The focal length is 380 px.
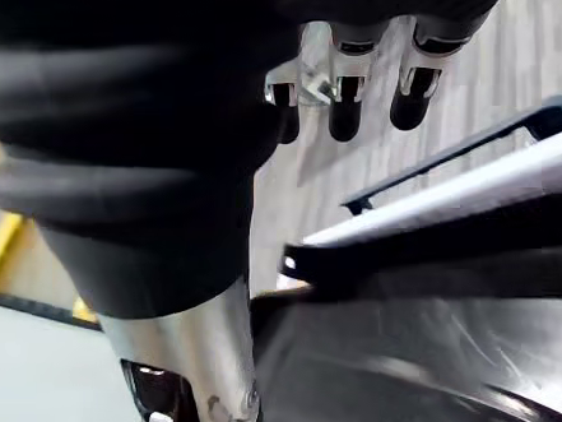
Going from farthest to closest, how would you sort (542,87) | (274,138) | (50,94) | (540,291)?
(542,87)
(540,291)
(274,138)
(50,94)

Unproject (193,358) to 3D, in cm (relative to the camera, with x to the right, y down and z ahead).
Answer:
(-1.7, 2.8, 7.3)

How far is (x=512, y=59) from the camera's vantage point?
0.91 meters

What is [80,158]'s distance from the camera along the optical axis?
0.06 m

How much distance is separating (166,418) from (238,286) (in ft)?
0.11

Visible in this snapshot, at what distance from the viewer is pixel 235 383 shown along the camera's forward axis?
8.0 centimetres

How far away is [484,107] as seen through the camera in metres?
0.92

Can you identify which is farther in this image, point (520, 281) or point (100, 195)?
point (520, 281)

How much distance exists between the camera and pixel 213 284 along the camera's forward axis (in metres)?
0.07

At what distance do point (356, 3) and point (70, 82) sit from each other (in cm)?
5.1

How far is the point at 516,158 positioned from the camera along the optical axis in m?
0.16

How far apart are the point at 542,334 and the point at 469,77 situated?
0.99 metres

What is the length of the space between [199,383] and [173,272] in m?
0.03

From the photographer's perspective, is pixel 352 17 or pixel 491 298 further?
pixel 491 298

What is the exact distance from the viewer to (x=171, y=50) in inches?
1.95

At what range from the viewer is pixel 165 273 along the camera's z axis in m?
0.06

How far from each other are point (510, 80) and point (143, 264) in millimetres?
1044

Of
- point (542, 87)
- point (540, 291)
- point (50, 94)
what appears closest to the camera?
point (50, 94)

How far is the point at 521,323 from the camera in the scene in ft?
0.63

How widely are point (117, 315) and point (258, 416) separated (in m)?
0.04

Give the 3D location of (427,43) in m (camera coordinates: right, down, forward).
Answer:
(0.049, -0.056, 0.131)

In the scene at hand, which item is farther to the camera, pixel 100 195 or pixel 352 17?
pixel 352 17

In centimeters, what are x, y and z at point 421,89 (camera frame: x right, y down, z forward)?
(5.6, -4.8, 15.4)
